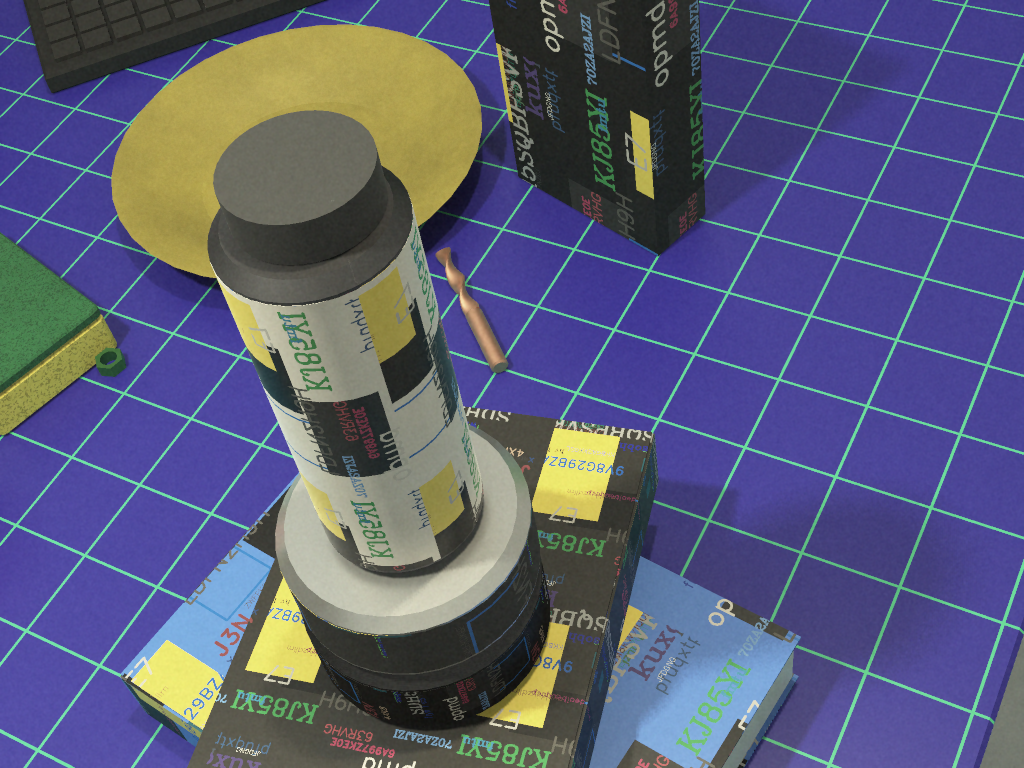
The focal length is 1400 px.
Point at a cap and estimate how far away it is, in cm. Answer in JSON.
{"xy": [301, 187], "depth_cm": 33.8}
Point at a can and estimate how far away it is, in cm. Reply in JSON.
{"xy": [362, 388], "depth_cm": 36.7}
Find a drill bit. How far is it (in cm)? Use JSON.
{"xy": [473, 314], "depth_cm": 67.8}
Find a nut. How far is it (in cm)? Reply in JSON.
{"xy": [109, 357], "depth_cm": 70.0}
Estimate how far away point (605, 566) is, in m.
0.51
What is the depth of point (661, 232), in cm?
68.8
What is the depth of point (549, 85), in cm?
66.9
